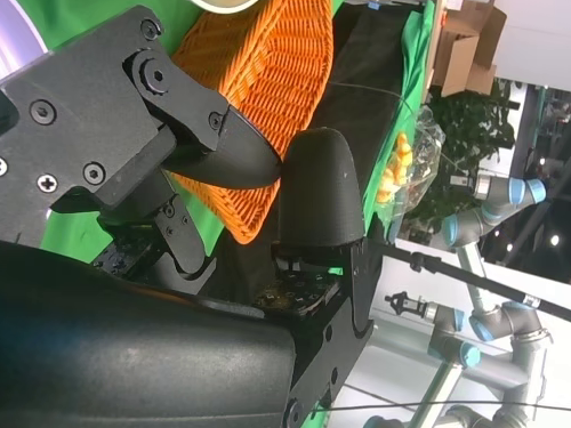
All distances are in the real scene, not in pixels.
What distance is there between the spot at x=432, y=6 and the spot at x=516, y=311? No need to be exact. 1.1 m
Tell me how far it is between the spot at x=555, y=414 and the spot at x=400, y=345. No need to be exact. 0.7 m
If I'm looking through this camera, how far away is the spot at x=432, y=6? No need to be exact. 1.3 m
What's the camera depth reading for the spot at x=384, y=356? No need to be exact. 1.9 m
At what distance from the camera does the spot at x=555, y=414 appear? No need to be exact. 1.7 m
